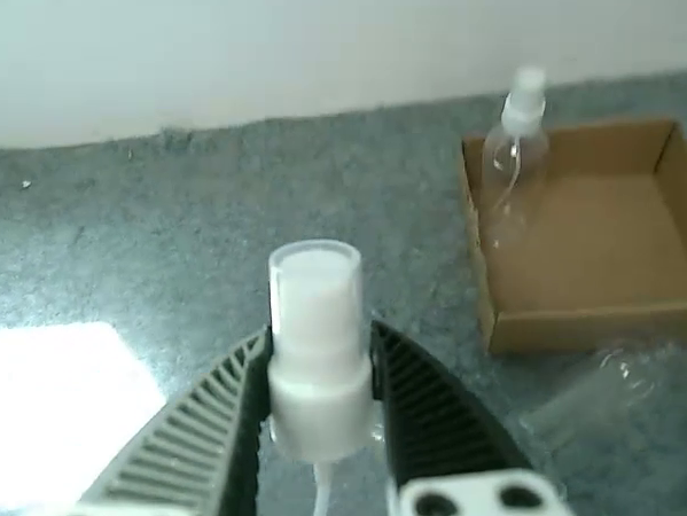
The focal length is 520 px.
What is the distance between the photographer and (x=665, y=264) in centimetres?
38.2

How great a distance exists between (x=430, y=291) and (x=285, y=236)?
4.90 inches

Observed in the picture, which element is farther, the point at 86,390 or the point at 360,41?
the point at 360,41

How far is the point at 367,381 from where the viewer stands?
118 mm

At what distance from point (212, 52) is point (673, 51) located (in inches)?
16.91

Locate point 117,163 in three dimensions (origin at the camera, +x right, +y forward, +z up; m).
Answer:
(-0.210, 0.483, 0.088)

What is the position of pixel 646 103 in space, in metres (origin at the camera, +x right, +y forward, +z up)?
(0.278, 0.484, 0.142)

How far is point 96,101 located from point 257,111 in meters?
0.185

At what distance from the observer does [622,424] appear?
1.043ft

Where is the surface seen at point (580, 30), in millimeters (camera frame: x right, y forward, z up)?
(211, 469, 203)

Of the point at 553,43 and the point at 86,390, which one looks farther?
the point at 553,43

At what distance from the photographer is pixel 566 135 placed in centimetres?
42.2

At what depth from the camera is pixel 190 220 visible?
0.437 meters

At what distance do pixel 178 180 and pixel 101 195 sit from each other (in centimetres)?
7.1

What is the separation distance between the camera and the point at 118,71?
0.536m

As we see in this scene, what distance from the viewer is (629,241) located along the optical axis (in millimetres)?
393

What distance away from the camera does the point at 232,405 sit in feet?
0.325

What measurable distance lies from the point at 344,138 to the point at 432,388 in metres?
0.379

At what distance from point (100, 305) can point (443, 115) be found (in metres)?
0.330

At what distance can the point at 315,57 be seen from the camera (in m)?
0.508
